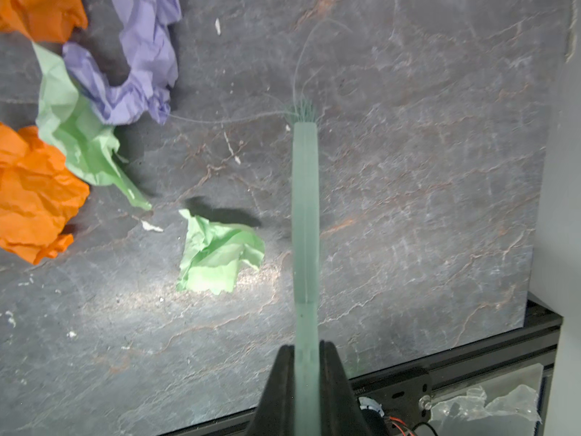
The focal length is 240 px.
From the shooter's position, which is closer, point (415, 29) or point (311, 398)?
point (311, 398)

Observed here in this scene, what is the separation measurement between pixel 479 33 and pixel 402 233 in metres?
0.188

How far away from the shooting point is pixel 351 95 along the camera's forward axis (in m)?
0.206

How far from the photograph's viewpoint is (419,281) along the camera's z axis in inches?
10.13

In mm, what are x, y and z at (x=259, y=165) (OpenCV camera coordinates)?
(-25, -41, 206)

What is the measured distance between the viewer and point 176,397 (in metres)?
0.233

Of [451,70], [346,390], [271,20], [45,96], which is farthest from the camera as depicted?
[451,70]

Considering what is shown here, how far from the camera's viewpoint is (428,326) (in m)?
0.272

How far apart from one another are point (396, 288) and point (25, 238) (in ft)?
1.004

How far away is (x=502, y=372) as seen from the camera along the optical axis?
0.997 feet

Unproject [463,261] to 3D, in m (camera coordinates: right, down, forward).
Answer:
(0.196, 0.045, 0.262)

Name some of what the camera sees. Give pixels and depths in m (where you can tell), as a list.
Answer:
- brush (305, 207)
- black frame rail (387, 383): 0.252 m
- table (417, 189): 0.235 m
- scraps (221, 253): 0.190 m

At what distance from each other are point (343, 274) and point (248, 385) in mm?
139

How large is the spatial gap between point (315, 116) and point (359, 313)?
7.38 inches

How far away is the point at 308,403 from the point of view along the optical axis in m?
0.070

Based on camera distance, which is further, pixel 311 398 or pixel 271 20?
pixel 271 20

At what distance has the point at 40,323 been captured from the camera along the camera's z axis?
201 mm

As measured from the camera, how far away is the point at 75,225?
19.3cm
